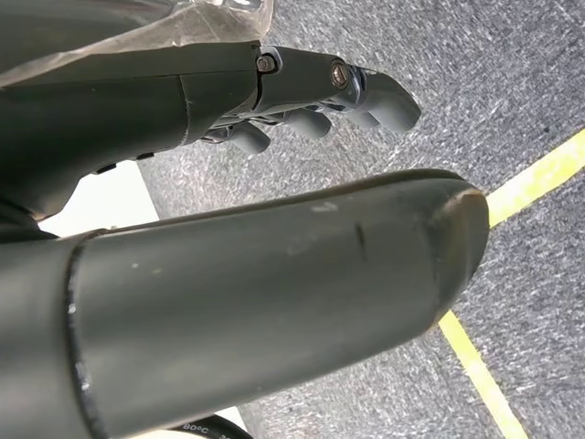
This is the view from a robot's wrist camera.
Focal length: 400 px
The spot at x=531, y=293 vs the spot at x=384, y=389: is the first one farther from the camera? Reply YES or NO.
NO

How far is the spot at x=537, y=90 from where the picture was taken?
~0.476 meters

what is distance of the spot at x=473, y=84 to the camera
~0.527 meters

